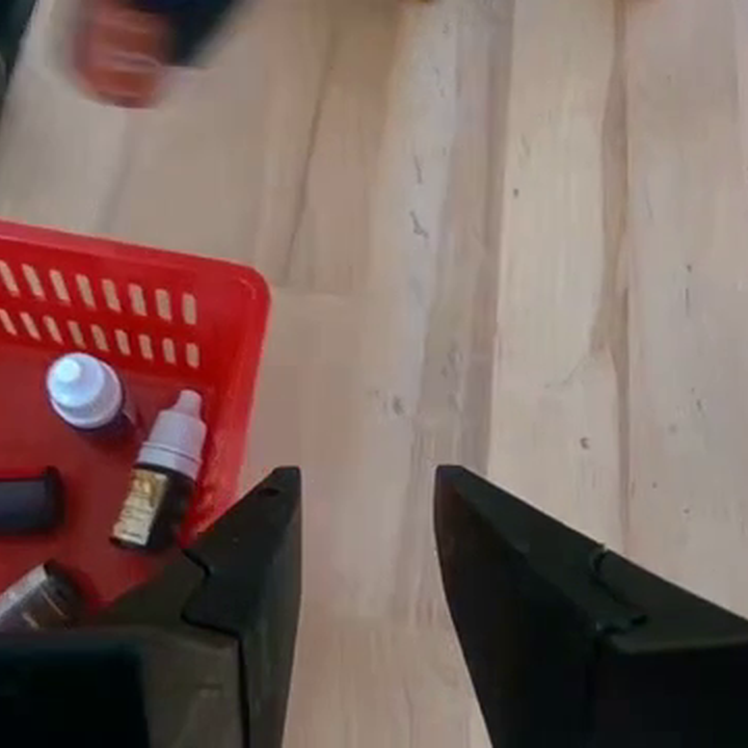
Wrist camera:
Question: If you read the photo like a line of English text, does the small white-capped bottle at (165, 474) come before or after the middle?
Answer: before

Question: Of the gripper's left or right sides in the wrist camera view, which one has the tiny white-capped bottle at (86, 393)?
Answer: left

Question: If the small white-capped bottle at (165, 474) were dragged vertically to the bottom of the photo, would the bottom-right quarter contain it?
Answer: no

